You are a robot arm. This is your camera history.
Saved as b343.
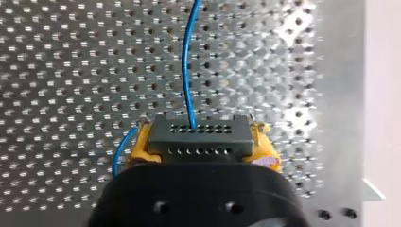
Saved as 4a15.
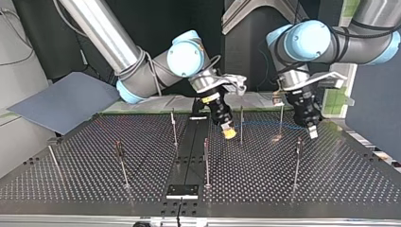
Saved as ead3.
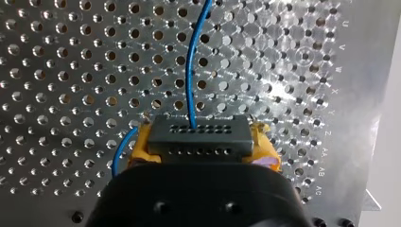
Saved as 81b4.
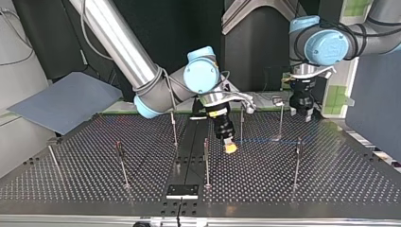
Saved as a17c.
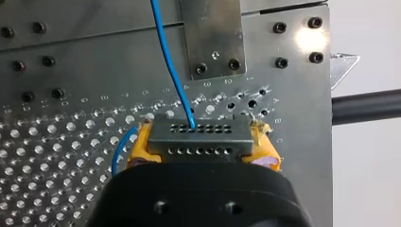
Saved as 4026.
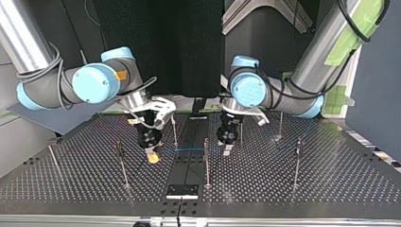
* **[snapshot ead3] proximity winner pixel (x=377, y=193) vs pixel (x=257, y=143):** Pixel (x=257, y=143)
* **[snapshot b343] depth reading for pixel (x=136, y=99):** 33.2 cm
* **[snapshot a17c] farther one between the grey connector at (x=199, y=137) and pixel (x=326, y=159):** Pixel (x=326, y=159)
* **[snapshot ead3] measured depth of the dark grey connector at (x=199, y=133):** 12.3 cm
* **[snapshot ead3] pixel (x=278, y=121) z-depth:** 27.7 cm
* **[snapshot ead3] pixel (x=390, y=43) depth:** 27.1 cm
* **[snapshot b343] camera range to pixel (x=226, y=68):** 32.8 cm
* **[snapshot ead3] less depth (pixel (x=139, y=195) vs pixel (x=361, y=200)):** Pixel (x=139, y=195)
